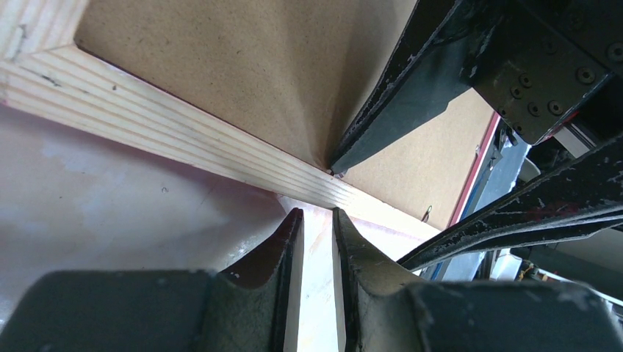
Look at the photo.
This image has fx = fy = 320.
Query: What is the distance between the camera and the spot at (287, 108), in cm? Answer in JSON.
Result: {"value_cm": 11.6}
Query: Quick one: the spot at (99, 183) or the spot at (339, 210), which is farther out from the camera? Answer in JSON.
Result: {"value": "spot at (339, 210)"}
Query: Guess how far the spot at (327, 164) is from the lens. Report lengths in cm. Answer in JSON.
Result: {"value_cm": 14.6}
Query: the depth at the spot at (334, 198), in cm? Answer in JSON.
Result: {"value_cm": 15.0}
